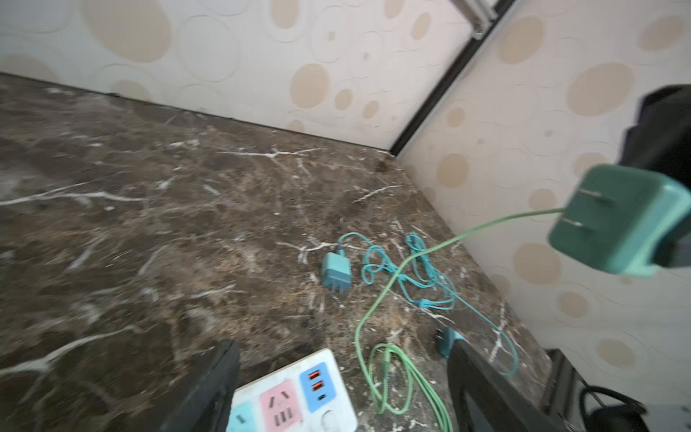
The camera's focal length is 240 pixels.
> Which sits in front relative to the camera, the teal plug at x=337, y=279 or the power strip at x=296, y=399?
the power strip
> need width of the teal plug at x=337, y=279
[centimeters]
approx. 4.5cm
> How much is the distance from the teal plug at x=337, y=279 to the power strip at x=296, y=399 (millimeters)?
approx. 151mm
